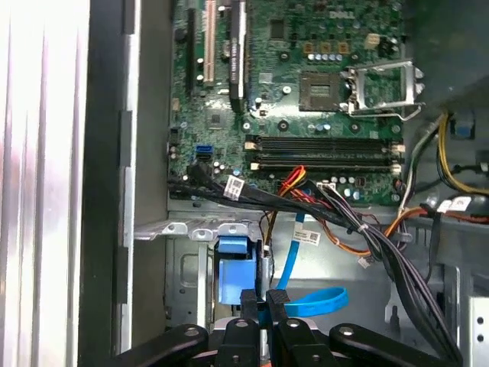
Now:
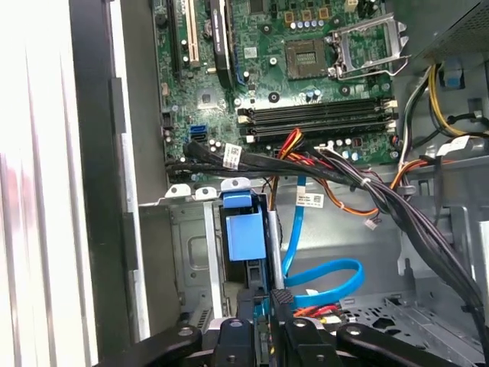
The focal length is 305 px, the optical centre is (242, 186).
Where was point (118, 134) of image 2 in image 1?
[122, 167]
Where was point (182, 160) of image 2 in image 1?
[185, 178]
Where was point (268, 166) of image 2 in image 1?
[268, 201]
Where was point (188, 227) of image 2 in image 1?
[182, 243]
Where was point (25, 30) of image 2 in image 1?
[45, 27]
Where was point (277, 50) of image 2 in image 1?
[292, 78]
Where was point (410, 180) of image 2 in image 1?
[408, 226]
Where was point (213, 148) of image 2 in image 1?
[217, 170]
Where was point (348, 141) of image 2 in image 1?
[351, 179]
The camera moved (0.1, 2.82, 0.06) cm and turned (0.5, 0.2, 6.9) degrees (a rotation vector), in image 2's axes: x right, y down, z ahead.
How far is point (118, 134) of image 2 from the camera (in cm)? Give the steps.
Match in image 1: (122, 167)
Lens distortion: small
With the camera's turn undone = (122, 167) rotated by (-0.5, -0.2, -6.9) degrees = (120, 184)
Parallax in y = 184 - 134 = 50 px
Pixels from centre = 184 - 186 = -2 px
Depth = (focal length * move down - pixels from centre * move ahead) / parallax = (305 * 2.82 - (-2) * 0.06) / 50 = (860.1 - (-0.12)) / 50 = 860.22 / 50 = 17.2 cm
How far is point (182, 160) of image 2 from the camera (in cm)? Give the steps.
Match in image 1: (185, 178)
Lens distortion: small
With the camera's turn undone = (185, 178) rotated by (-0.5, -0.2, -6.9) degrees = (184, 188)
Parallax in y = 188 - 160 = 28 px
Pixels from centre = 188 - 186 = 2 px
Depth = (focal length * move down - pixels from centre * move ahead) / parallax = (305 * 2.82 - 2 * 0.06) / 28 = (860.1 - 0.12) / 28 = 859.98 / 28 = 30.7 cm
